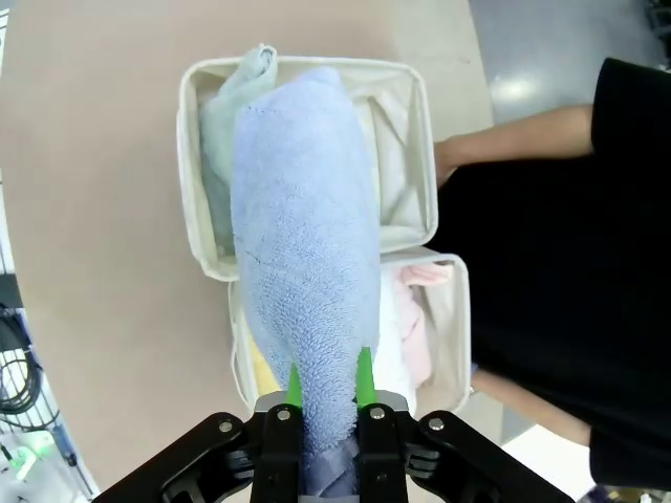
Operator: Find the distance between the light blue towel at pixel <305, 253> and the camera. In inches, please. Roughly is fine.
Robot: 6
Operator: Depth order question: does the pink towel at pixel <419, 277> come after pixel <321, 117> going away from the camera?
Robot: Yes
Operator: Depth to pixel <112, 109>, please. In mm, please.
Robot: 403
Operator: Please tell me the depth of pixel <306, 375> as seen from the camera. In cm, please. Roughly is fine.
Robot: 13
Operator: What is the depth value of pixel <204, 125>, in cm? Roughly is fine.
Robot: 35
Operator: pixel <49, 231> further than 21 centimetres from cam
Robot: Yes
